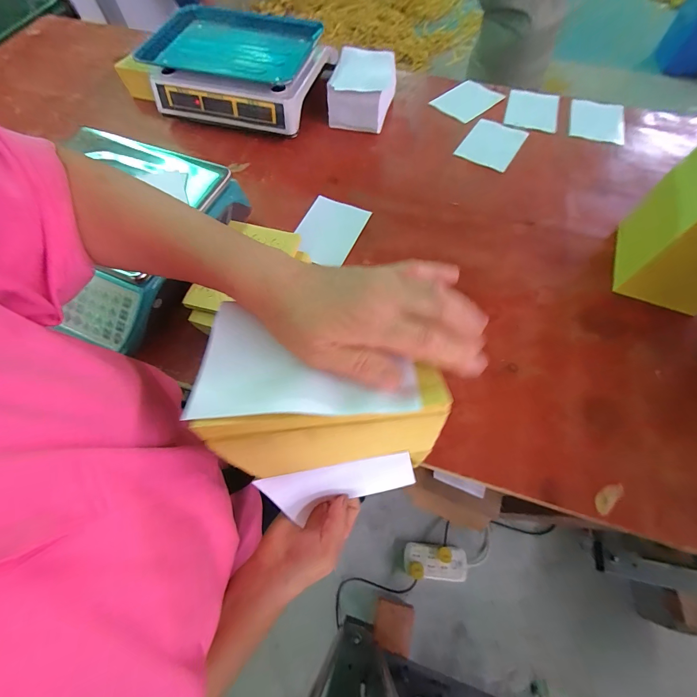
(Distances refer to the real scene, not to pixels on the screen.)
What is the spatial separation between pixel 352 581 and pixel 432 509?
1.863 feet

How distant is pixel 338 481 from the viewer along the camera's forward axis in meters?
0.348

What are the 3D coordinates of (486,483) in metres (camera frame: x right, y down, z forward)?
(0.170, 0.166, 0.390)

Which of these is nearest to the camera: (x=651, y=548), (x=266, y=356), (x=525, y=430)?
(x=266, y=356)

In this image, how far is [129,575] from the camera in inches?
7.14

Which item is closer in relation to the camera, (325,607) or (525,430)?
(525,430)

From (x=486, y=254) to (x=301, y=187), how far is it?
0.371m

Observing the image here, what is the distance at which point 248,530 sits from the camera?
1.456 feet

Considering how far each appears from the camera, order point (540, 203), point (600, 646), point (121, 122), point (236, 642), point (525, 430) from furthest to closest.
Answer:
point (600, 646) > point (121, 122) > point (540, 203) > point (525, 430) > point (236, 642)

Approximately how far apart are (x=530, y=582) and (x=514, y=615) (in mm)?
108

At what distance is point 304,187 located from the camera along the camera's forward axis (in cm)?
62.4

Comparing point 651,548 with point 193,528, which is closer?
point 193,528

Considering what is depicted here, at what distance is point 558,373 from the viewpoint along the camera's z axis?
446mm

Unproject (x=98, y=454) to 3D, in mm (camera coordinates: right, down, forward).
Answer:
(-143, 60, 181)

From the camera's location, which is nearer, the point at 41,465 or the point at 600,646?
the point at 41,465

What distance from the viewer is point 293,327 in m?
0.216

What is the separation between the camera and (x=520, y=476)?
38.2cm

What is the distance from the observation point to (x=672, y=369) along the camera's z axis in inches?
17.59

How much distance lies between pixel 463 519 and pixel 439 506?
0.061m

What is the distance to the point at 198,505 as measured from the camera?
0.248 meters

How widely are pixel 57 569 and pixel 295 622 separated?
1.253 metres

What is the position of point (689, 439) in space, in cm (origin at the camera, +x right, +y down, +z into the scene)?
(43.3, 11.6, 40.2)

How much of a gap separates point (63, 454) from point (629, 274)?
67.1cm
